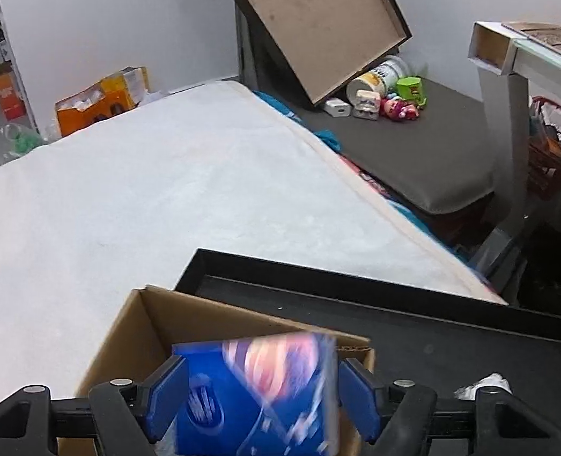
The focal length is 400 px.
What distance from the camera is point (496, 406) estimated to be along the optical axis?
0.248ft

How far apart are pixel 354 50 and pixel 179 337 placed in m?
0.621

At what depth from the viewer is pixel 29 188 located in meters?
0.471

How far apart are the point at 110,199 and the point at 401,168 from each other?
372 millimetres

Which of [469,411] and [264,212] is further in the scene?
[264,212]

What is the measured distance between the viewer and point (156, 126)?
56.0cm

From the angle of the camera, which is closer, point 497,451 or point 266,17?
point 497,451

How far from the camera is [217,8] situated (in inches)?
53.61

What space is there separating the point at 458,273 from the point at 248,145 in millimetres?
300

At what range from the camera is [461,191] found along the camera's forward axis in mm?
483

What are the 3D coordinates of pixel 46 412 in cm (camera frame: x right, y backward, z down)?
(-5.1, -6.9, 3.9)

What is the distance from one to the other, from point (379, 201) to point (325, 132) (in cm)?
17.6

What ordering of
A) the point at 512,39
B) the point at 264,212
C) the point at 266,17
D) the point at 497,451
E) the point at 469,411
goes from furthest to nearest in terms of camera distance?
the point at 266,17
the point at 264,212
the point at 512,39
the point at 469,411
the point at 497,451

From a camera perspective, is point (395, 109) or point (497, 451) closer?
point (497, 451)

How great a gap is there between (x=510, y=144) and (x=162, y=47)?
1.308 m

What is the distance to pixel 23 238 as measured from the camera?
0.399 meters

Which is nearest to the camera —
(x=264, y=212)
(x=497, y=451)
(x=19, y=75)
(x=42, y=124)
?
(x=497, y=451)

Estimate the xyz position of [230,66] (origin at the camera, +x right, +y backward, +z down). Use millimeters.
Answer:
(-197, -1534, -665)

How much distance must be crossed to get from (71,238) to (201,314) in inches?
9.98

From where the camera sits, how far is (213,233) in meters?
0.394

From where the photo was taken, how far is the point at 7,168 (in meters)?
0.514

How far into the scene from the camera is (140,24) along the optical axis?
4.060 ft

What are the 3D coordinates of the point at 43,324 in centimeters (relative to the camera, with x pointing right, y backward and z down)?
(-21.7, -31.2, 8.4)
